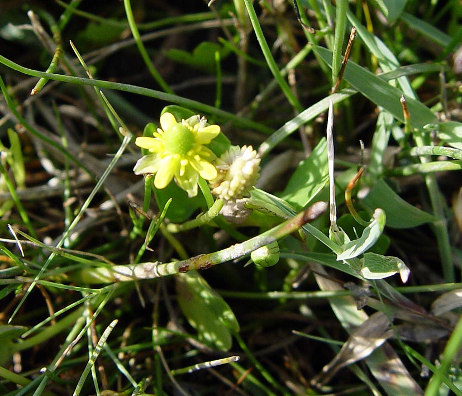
Tell me the distance from the viewpoint to the spot at [38, 200]. Reply in plain English.
I'd say 9.9 cm.

Give me the range from the camera to the white fluffy flower cluster at pixel [236, 173]. Reply in plain English.
It's 6.7 cm away.

what depth is the green stem at pixel [204, 259] at
Reply in plain English.
7.2 cm.

Would you say the small green leaflet at pixel [206, 311] sits under 20 cm away from the camera? Write 1 for yes and 0 for no.
1

